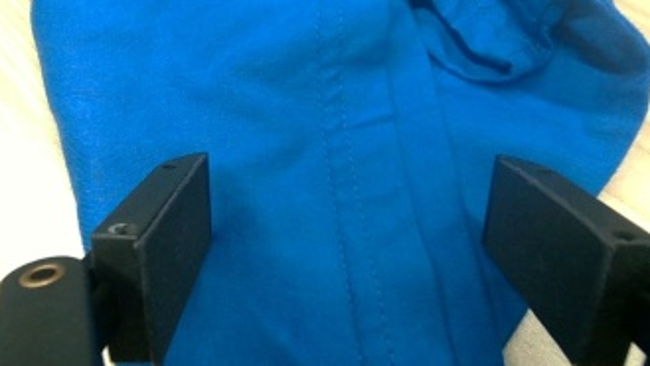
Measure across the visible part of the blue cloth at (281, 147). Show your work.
Actual size ~ 13.0 cm
Opposite edges: (64, 147), (627, 147)
Size in the image = 627 - 64 = 563 px
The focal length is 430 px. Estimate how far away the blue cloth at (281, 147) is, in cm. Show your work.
Distance = focal length * actual size / size in the image = 430 * 13.0 / 563 = 9.9 cm
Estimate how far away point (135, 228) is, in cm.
6.1
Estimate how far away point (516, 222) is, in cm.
7.9
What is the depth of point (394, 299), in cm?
8.2
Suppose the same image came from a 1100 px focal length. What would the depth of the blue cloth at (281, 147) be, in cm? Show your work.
Distance = focal length * actual size / size in the image = 1100 * 13.0 / 563 = 25.4 cm
